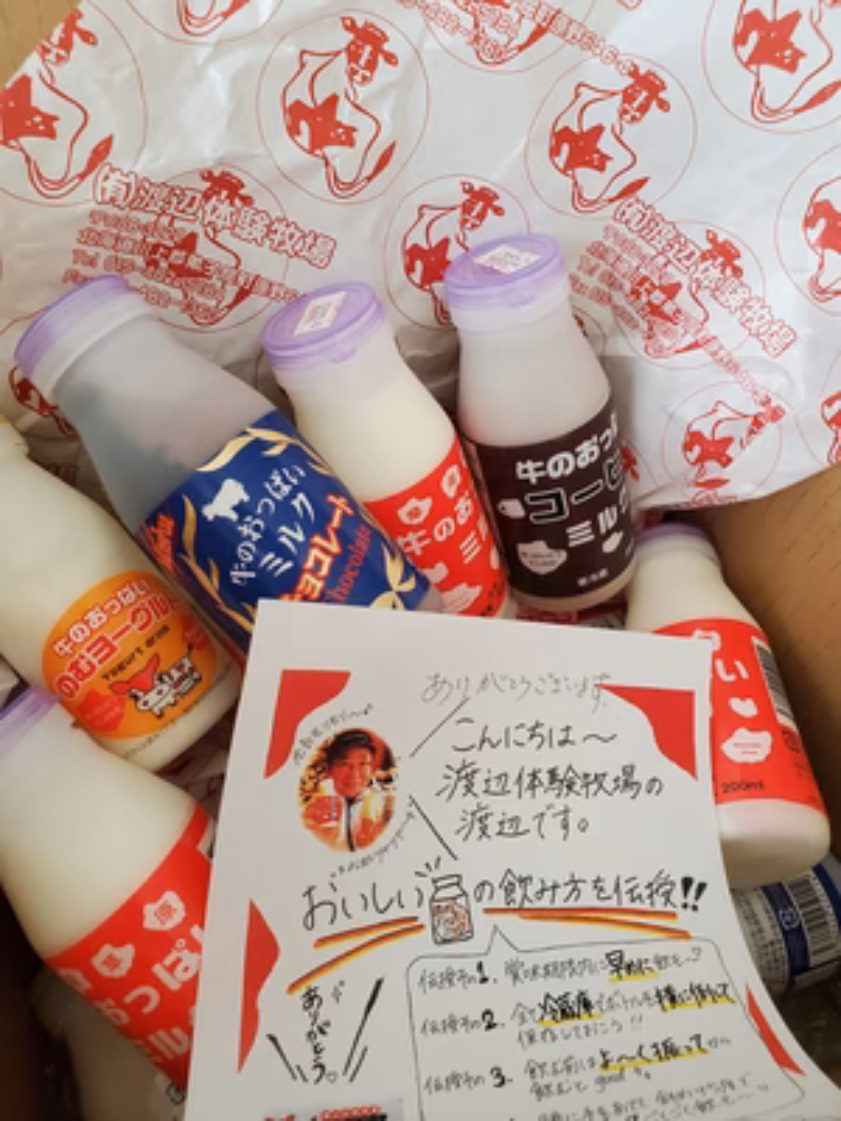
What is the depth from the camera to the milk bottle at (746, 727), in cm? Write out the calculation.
Edge pixels: (655, 526), (799, 876)
Real size across the line of sight ≈ 14.4 cm
Apparent size = sqrt((799 - 655)^2 + (876 - 526)^2) = 378 px
Focal length ≈ 840 px
Depth = focal length * real size / apparent size = 840 * 14.4 / 378 = 32.0 cm
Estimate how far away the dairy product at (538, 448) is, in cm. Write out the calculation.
Edge pixels: (483, 244), (599, 607)
Real size across the line of sight ≈ 14.1 cm
Apparent size = sqrt((599 - 483)^2 + (607 - 244)^2) = 381 px
Depth = focal length * real size / apparent size = 840 * 14.1 / 381 = 31.1 cm
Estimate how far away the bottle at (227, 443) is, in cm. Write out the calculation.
Edge pixels: (84, 282), (367, 607)
Real size across the line of sight ≈ 12.7 cm
Apparent size = sqrt((367 - 84)^2 + (607 - 282)^2) = 431 px
Depth = focal length * real size / apparent size = 840 * 12.7 / 431 = 24.8 cm
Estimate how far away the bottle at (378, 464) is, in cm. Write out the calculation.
Edge pixels: (299, 297), (489, 615)
Real size across the line of sight ≈ 13.1 cm
Apparent size = sqrt((489 - 299)^2 + (615 - 297)^2) = 370 px
Depth = focal length * real size / apparent size = 840 * 13.1 / 370 = 29.7 cm
